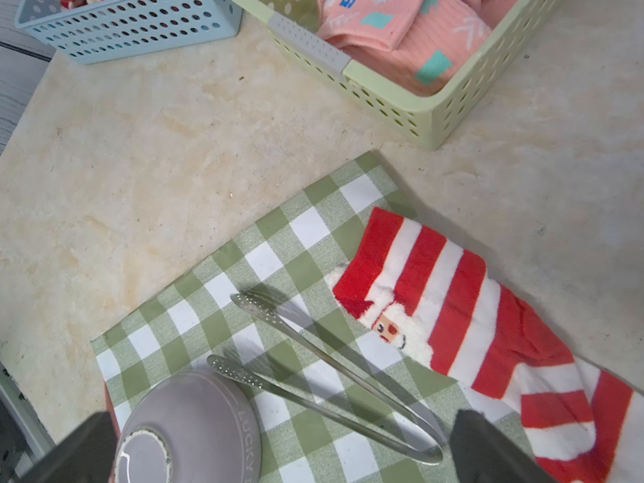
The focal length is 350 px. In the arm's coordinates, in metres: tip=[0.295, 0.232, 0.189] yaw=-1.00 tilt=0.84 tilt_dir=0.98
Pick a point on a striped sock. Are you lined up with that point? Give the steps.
Striped sock: pixel (465, 315)
Spot straight below the gripper: (384, 368)
Gap right in the picture ~ 0.054 m
Gap up in the picture ~ 0.032 m
Picture right, in the arm's axes = (cos(yaw), sin(yaw)) = (cos(-1.00), sin(-1.00)) = (0.540, -0.841)
Picture up, in the arm's axes = (-sin(yaw), cos(yaw)) = (0.841, 0.540)
Move = gap right * picture right + gap up * picture up = 0.054 * (0.540, -0.841) + 0.032 * (0.841, 0.540) = (0.056, -0.028) m
Target = tip + move = (0.295, 0.232) + (0.056, -0.028) = (0.351, 0.204) m
Distance to move = sqrt(0.056**2 + (-0.028)**2) = 0.063 m
Lined up (within 0.02 m)? 0.063 >= 0.02, so no
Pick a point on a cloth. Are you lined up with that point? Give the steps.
Cloth: pixel (173, 315)
Spot straight below the gripper: (384, 368)
Gap right in the picture ~ -0.186 m
Gap up in the picture ~ 0.035 m
Picture right, in the arm's axes = (cos(yaw), sin(yaw)) = (cos(-1.00), sin(-1.00)) = (0.540, -0.841)
Picture up, in the arm's axes = (-sin(yaw), cos(yaw)) = (0.841, 0.540)
Move = gap right * picture right + gap up * picture up = -0.186 * (0.540, -0.841) + 0.035 * (0.841, 0.540) = (-0.071, 0.175) m
Target = tip + move = (0.295, 0.232) + (-0.071, 0.175) = (0.224, 0.407) m
Distance to move = sqrt((-0.071)**2 + 0.175**2) = 0.189 m
Lined up (within 0.02 m)? 0.189 >= 0.02, so no
